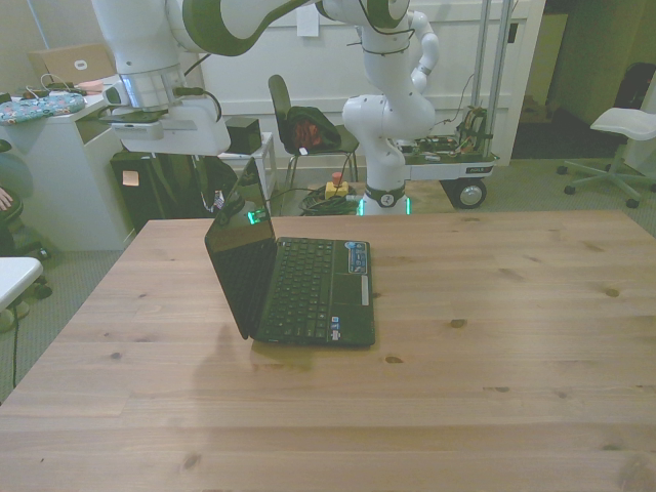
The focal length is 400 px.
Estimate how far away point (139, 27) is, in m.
0.522
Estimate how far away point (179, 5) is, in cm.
53.1
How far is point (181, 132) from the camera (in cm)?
60.4
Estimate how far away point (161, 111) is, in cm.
58.9
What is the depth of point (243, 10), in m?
0.523
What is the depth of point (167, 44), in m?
0.560
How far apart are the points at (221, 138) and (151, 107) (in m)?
0.109
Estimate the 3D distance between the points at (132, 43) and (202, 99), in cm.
10.7
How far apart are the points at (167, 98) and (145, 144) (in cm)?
10.9
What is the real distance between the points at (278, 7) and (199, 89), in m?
0.165
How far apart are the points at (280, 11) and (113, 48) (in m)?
0.236
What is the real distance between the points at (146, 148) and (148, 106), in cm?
10.0
